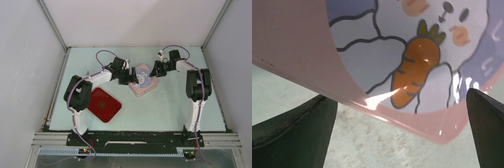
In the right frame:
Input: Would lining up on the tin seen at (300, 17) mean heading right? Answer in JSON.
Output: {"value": false}
